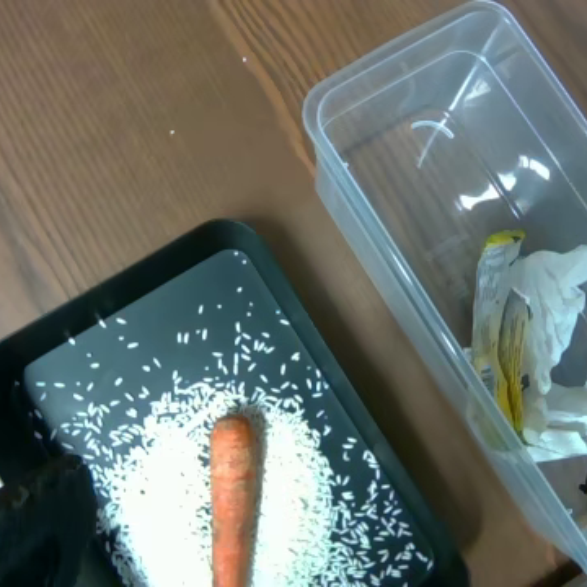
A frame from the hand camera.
The axial distance from the jaws to the carrot is 16.5cm.
Distance from the claw tips to the black tray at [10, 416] is estimated at 30.0cm.
To reach the carrot, the hand has to go left.
